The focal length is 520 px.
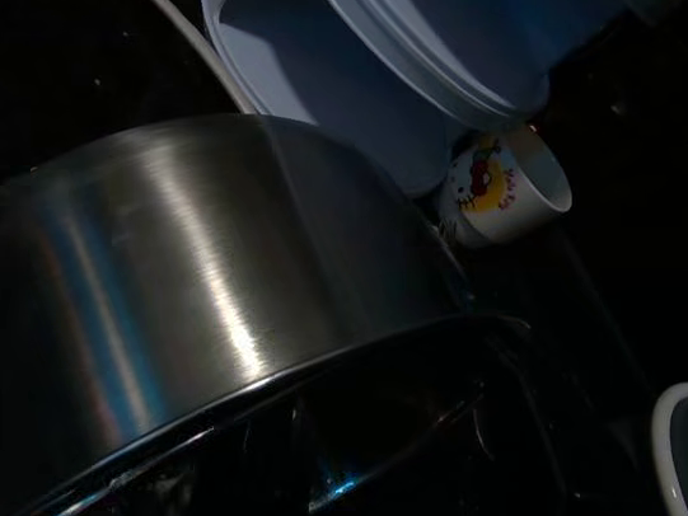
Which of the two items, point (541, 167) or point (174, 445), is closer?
point (174, 445)

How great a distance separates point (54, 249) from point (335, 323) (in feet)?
0.137

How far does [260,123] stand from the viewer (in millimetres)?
92

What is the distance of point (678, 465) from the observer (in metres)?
0.306

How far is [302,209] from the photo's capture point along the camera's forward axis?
8.2 cm

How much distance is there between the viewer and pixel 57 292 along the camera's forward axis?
7.3 cm

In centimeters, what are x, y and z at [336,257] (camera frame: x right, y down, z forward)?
(-0.1, 0.0, 7.8)

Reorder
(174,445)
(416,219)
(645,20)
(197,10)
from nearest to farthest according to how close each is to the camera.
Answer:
(174,445) → (416,219) → (645,20) → (197,10)

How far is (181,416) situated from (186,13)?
13.35 inches

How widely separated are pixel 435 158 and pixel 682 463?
0.268 metres

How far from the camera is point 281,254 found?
2.96 inches

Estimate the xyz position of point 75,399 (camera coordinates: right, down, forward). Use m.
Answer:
(-0.034, 0.018, 0.066)

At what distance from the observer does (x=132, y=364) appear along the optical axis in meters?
0.067

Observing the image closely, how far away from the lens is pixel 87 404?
65 millimetres

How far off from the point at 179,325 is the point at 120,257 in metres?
0.014

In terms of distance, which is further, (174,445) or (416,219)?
(416,219)

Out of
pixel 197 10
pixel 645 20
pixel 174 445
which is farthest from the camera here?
pixel 197 10

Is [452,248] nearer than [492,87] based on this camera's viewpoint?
No

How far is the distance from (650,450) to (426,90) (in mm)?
263

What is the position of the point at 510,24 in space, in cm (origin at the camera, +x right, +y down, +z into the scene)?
(12.6, -17.7, 38.7)

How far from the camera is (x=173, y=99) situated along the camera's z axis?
0.978 feet

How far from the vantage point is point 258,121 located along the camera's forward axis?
9.3 cm

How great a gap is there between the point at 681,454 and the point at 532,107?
232 millimetres
